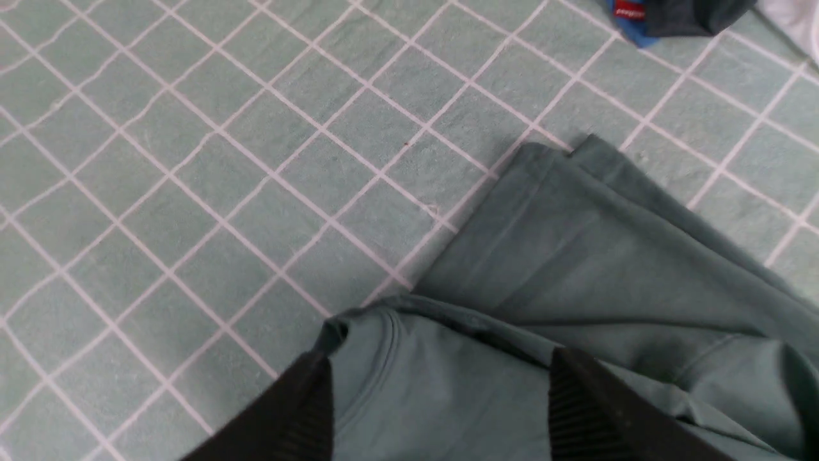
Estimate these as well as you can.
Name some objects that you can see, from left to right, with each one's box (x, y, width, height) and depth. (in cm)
dark green cloth: [317, 137, 502, 323]; 30.9 cm
blue fabric item: [608, 0, 51, 48]; 36.1 cm

